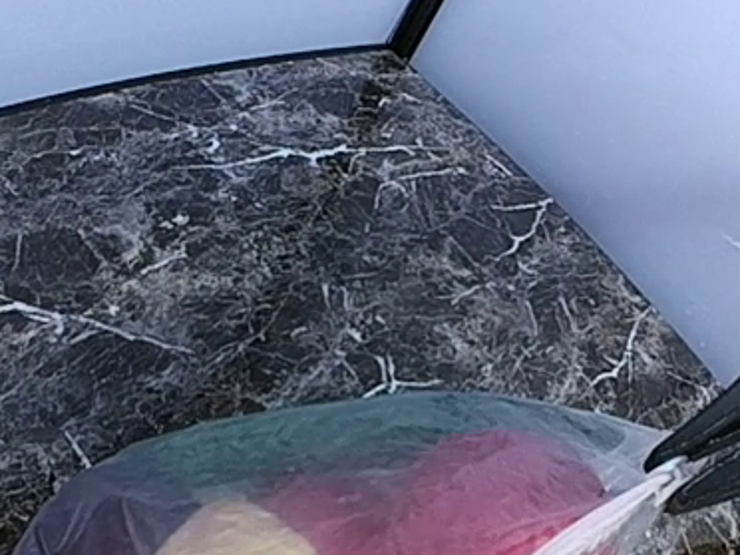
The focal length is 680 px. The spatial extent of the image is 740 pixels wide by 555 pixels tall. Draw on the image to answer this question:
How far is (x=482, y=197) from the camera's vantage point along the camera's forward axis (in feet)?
2.406

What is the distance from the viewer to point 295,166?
0.630m

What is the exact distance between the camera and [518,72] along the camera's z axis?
858 millimetres

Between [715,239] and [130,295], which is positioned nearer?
[130,295]

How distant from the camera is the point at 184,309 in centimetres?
46.8

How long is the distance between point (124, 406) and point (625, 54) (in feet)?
2.231

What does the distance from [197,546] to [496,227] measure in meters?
0.567

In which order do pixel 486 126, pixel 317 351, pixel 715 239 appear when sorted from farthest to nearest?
pixel 486 126 > pixel 715 239 > pixel 317 351

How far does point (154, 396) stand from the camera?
414mm

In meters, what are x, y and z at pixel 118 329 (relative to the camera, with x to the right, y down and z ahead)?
(-0.168, 0.033, 0.434)

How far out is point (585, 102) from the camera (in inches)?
31.85

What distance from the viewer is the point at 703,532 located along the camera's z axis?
0.551 m

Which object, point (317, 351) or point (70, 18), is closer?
point (317, 351)

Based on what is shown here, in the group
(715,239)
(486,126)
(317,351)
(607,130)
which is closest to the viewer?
(317,351)

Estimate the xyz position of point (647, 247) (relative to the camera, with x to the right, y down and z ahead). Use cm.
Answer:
(34.8, -4.2, 81.0)

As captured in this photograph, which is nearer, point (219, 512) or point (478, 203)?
point (219, 512)

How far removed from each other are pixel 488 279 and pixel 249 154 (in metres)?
0.251

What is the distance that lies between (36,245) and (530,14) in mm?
661

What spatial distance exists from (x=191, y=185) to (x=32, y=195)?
134mm

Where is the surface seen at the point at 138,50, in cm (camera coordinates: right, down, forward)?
(-22.2, -22.6, 61.8)

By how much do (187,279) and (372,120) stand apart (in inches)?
13.27

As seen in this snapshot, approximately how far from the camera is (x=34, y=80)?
1.792 ft

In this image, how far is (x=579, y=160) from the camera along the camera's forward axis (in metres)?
0.837
